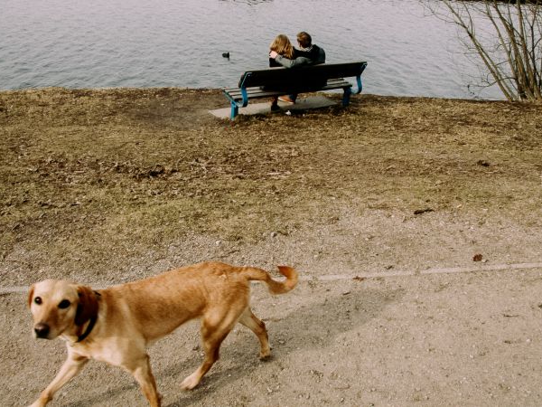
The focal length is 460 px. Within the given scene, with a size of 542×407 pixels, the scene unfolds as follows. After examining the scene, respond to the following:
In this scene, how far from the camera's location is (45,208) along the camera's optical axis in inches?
276

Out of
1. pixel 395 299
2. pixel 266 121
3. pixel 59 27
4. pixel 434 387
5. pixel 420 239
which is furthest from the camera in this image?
pixel 59 27

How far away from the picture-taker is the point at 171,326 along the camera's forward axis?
12.4ft

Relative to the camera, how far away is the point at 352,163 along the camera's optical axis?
29.5 ft

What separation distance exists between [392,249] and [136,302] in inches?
149

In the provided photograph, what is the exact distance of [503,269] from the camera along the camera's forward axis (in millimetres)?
5917

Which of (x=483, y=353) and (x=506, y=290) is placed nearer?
(x=483, y=353)

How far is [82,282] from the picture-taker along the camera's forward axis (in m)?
5.49

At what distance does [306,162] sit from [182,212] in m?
3.03

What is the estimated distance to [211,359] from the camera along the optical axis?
4.07 meters

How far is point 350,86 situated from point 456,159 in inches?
143

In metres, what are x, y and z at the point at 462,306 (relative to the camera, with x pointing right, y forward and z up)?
(2.14, 5.25, -1.14)

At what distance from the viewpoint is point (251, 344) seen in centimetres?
477

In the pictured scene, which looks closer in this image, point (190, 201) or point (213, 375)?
point (213, 375)

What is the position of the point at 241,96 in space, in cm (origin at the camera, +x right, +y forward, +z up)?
(-70, 1085, 252)

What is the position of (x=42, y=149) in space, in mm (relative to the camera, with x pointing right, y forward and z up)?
(-4612, 9113, 1083)

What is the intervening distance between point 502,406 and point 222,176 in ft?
18.3

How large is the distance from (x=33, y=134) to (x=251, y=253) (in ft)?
21.6

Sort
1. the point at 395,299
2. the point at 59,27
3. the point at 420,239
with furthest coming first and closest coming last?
the point at 59,27
the point at 420,239
the point at 395,299

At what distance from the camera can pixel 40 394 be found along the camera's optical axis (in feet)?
13.3

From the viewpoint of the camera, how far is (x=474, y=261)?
6.07 meters

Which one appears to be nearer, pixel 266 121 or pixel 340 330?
pixel 340 330

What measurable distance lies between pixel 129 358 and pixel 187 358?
1091 millimetres
